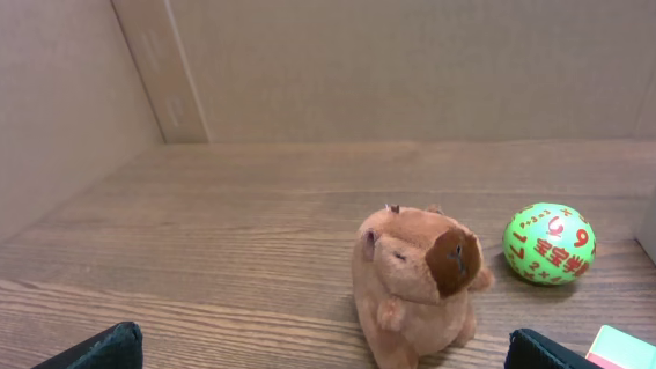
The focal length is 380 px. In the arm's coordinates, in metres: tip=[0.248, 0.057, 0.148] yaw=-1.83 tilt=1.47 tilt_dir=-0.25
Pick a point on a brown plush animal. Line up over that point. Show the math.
Brown plush animal: at (415, 285)
Going straight down, the gripper lands: below the picture
Error right in the picture: about 0.043 m
Error up in the picture: about 0.097 m
Picture right, in the arm's axes = (cos(yaw), sin(yaw)) = (cos(-1.83), sin(-1.83)) = (-0.256, -0.967)
Picture up, in the arm's axes = (-sin(yaw), cos(yaw)) = (0.967, -0.256)
Move = error right * picture right + error up * picture up = 0.043 * (-0.256, -0.967) + 0.097 * (0.967, -0.256) = (0.083, -0.066) m
Goal = tip + move = (0.248, 0.057) + (0.083, -0.066) = (0.331, -0.009) m
Distance to move = sqrt(0.083^2 + (-0.066)^2) = 0.106 m
Lined up already (within 0.02 m)? 0.106 >= 0.02, so no
